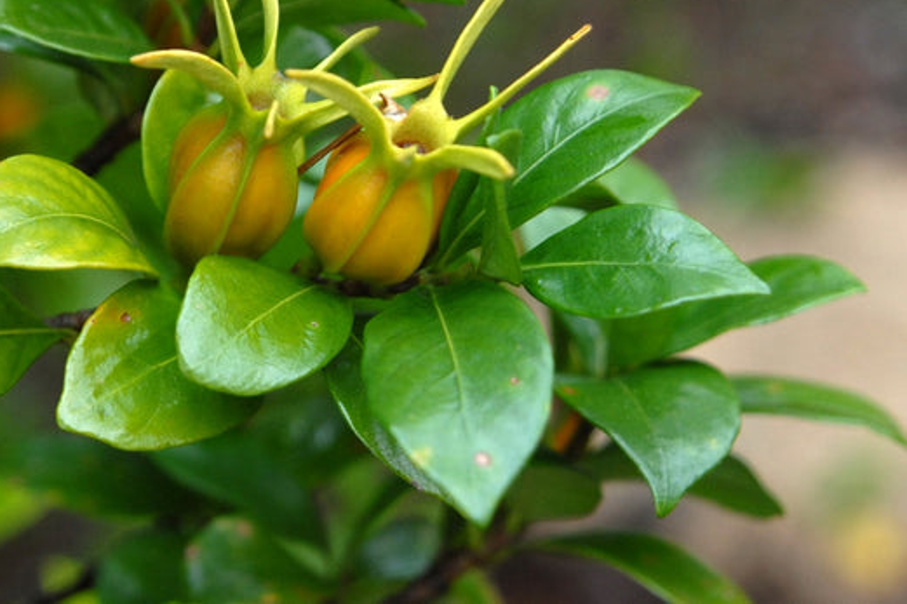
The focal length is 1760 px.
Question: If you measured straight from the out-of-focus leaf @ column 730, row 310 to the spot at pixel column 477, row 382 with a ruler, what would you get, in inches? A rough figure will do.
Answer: The distance is about 3 inches.

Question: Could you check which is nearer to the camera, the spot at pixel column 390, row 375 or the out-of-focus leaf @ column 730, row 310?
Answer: That's the spot at pixel column 390, row 375.

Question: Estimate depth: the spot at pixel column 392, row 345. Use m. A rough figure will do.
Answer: The depth is 0.22 metres.

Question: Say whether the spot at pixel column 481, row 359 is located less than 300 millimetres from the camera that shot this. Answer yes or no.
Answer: yes

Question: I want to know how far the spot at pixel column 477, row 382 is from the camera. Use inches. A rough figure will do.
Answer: The depth is 8 inches.

